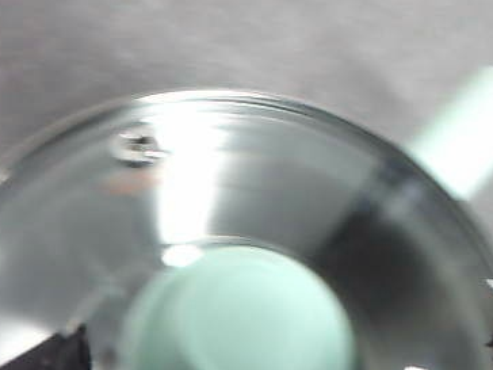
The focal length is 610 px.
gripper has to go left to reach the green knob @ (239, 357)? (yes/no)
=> Yes
